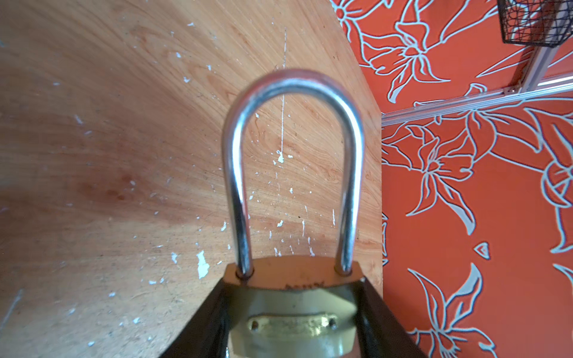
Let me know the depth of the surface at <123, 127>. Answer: Approx. 12.9 cm
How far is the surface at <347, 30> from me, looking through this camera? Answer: Approx. 51.2 cm
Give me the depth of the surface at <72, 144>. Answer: Approx. 11.1 cm
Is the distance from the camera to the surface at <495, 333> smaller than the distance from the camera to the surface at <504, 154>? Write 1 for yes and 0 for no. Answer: 1
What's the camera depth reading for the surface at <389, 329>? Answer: Approx. 6.3 cm
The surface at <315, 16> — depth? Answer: Approx. 36.6 cm
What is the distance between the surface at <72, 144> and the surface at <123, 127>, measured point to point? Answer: Approx. 2.6 cm
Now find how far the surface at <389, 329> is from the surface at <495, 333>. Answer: Approx. 75.4 cm
